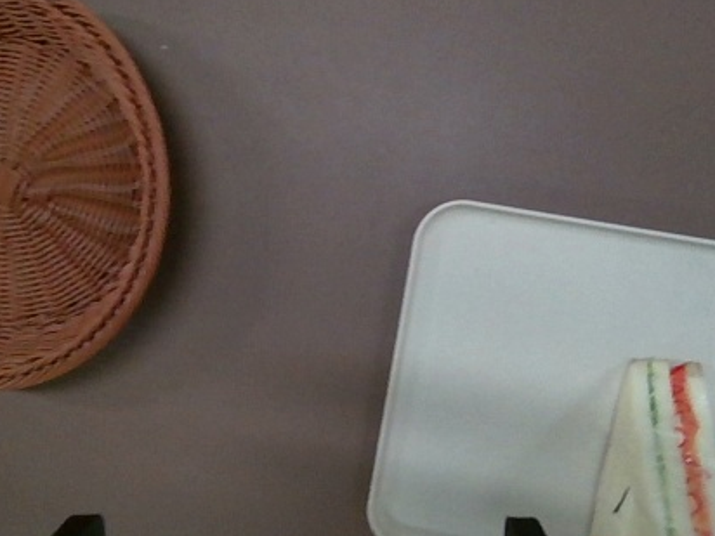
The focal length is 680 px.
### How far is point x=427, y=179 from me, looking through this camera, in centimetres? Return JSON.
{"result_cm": 48.3}

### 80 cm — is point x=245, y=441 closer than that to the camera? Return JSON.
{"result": true}

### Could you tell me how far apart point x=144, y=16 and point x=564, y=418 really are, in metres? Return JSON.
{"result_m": 0.423}

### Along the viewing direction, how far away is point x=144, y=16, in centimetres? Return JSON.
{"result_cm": 50.3}

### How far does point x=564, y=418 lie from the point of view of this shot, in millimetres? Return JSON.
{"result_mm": 478}

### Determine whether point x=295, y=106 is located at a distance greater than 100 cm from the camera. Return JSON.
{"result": false}

